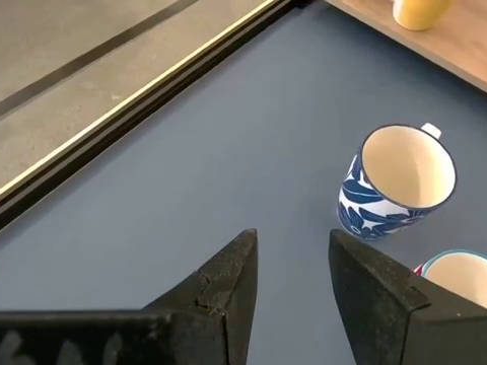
Pushing the blue-patterned mug at column 400, row 178 rightward: does that bring it nearer the image centre?
no
Scanning this photo from top to bottom, which of the red-and-white patterned mug at column 461, row 270 or the orange mug at column 420, row 18 do you reach last?
the red-and-white patterned mug
A hand reaching in from which edge of the photo is more likely to knock the blue-patterned mug at column 400, row 178, left or right?
right
